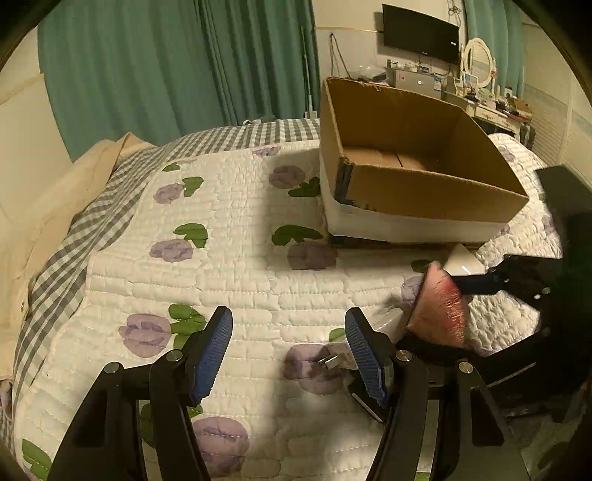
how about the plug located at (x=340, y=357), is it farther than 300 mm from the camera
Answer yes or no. no
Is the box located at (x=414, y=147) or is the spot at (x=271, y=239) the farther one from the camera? The box located at (x=414, y=147) is farther.
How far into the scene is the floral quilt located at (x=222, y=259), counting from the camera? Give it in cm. Around 21.7 cm.
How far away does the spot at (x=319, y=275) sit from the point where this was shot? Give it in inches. About 8.2 in.
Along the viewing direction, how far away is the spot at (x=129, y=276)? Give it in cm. Depth: 18.5 cm.
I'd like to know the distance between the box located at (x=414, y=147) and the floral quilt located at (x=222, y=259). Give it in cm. Close to 33.2 cm.
